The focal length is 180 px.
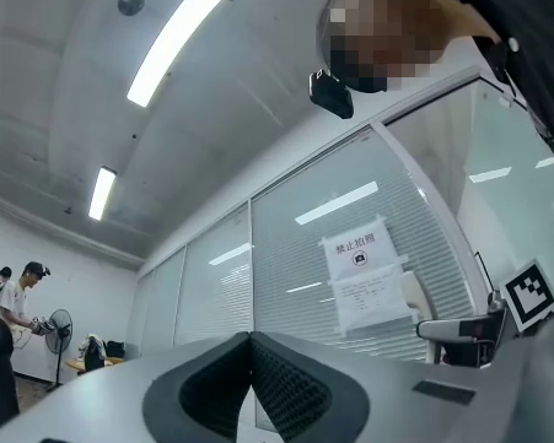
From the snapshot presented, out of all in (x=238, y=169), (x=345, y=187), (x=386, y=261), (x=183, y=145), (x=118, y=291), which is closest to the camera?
(x=386, y=261)

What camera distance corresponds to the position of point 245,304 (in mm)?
1119

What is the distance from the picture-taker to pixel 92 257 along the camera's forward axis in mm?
2690

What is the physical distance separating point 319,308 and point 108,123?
10.926ft

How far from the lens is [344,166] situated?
113.6 cm

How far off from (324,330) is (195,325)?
3.767 ft

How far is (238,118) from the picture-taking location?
7.082 feet

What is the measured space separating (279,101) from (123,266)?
4328mm

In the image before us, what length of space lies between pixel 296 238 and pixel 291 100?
5.741ft

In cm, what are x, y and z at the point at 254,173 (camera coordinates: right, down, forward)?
(-20.4, -45.8, 173.4)

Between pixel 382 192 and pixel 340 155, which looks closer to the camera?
pixel 382 192

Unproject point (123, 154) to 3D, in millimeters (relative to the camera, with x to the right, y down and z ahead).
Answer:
(-2390, -1152, 2296)

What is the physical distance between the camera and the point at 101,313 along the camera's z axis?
2400 millimetres

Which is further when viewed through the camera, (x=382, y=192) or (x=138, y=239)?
(x=138, y=239)

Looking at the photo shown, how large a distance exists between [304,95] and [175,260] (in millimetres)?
2554

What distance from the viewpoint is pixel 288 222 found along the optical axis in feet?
4.001

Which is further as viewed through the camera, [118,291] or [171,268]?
[118,291]

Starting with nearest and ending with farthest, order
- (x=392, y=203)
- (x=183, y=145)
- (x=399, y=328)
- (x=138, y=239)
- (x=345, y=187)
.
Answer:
1. (x=399, y=328)
2. (x=392, y=203)
3. (x=345, y=187)
4. (x=183, y=145)
5. (x=138, y=239)

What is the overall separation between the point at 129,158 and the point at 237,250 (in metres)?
2.477

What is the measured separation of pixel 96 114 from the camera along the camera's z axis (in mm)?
1697

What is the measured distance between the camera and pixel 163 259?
2440mm

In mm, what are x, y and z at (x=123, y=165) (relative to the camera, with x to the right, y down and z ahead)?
(-2525, -1023, 2444)

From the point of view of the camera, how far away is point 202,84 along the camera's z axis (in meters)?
1.761
